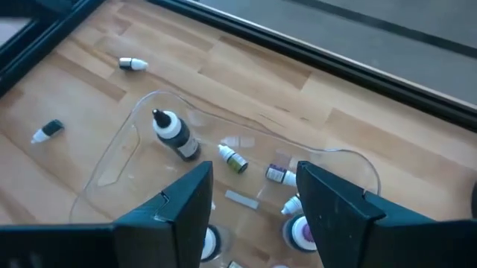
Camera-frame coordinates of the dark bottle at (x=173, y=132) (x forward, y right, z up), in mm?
(266, -70, 0)
